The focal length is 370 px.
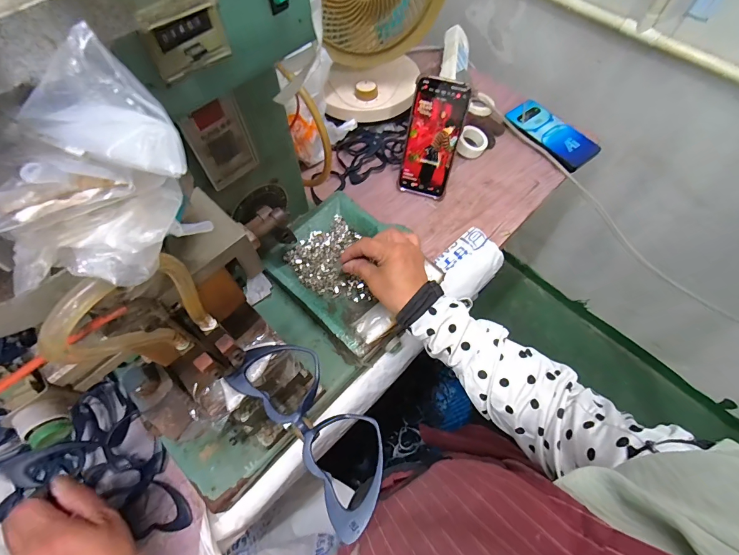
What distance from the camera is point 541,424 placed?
35.0 centimetres

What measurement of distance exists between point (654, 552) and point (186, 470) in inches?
15.41

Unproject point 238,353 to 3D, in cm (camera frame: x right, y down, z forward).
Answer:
(-9.3, 5.4, 25.9)

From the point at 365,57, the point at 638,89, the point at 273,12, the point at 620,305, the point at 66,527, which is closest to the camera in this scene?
the point at 273,12

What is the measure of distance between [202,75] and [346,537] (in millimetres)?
296

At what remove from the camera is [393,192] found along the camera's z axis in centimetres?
59.7

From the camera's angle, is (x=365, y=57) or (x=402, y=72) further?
(x=402, y=72)

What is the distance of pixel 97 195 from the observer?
0.394 feet

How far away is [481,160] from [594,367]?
3.435 feet

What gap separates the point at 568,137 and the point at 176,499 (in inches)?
30.72

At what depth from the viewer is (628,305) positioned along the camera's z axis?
1136 mm

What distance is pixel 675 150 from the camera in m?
0.76

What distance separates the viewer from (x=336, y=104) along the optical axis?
62.1 cm

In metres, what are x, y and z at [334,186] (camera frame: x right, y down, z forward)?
(-0.058, -0.152, 0.610)

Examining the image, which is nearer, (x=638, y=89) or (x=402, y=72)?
(x=402, y=72)

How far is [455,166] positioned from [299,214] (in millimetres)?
300

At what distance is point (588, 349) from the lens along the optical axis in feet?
4.34

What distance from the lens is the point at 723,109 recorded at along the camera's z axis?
65.0cm

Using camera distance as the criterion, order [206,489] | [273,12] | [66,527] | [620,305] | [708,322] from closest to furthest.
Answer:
[273,12]
[66,527]
[206,489]
[708,322]
[620,305]

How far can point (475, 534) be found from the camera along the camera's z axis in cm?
23.2

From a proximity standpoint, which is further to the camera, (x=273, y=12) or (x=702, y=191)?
(x=702, y=191)

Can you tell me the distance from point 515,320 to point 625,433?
3.437 ft

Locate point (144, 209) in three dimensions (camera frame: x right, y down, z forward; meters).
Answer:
(-0.080, -0.024, 0.130)
